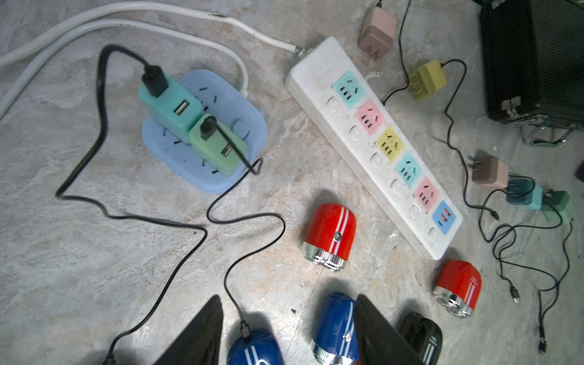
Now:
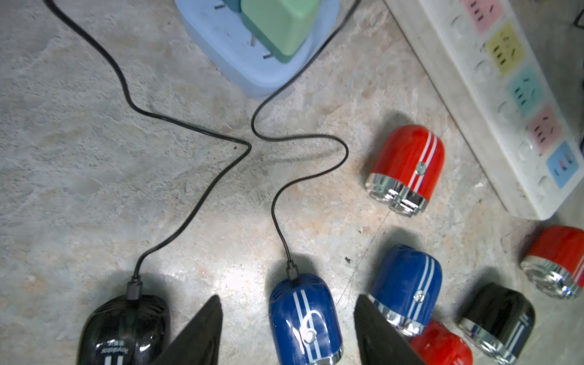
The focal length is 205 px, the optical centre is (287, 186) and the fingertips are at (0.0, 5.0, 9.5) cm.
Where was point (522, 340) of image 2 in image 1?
[434, 358]
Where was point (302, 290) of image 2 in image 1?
[252, 345]
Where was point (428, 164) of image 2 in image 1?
[343, 232]
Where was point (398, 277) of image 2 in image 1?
[330, 322]
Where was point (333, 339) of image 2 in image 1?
out of view
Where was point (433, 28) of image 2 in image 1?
[337, 135]
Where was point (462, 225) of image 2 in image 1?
[383, 269]
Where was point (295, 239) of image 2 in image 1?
[248, 300]
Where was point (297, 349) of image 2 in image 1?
out of view
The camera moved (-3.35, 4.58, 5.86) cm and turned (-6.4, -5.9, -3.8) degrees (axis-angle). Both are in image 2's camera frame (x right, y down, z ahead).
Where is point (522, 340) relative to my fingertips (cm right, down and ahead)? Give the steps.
Match in image 1: (434, 358)
Lens distortion: small
With the camera's turn undone = (434, 358) rotated by (6.4, 5.9, 3.8) degrees = (442, 343)
Parallax in x = 442 - 522 = -80 px
Pixels from centre = 442 - 287 = 155 px
Depth = (focal length · move right - pixels from centre · move ahead) / parallax = (205 · (-3.35) - 155 · 5.86) / (-80) = (-686.75 - 908.3) / (-80) = -1595.05 / (-80) = 19.9 cm
Right of the camera ≈ 23.0 cm
Down from the camera ≈ 14.0 cm
From the fingertips = (right, down, depth) - fingertips = (23.0, 14.0, 19.9) - (0.0, 5.0, 9.5) = (23.0, 9.0, 10.4) cm
Between the fingers? no
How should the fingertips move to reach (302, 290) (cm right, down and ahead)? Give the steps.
Match in image 1: (252, 345)
Lens distortion: small
With the camera's turn undone = (252, 345) rotated by (6.4, 5.9, 3.8) degrees = (266, 308)
Parallax in x = 266 - 302 = -36 px
Pixels from centre = 266 - 287 = -21 px
Depth = (focal length · move right - pixels from centre · move ahead) / parallax = (205 · (-3.35) - (-21) · 5.86) / (-36) = (-686.75 - (-123.06)) / (-36) = -563.69 / (-36) = 15.7 cm
Right of the camera ≈ 1.1 cm
Down from the camera ≈ 7.4 cm
From the fingertips = (right, down, depth) - fingertips = (1.1, 7.4, 15.7) - (0.0, 5.0, 9.5) = (1.1, 2.4, 6.2) cm
Between the fingers? no
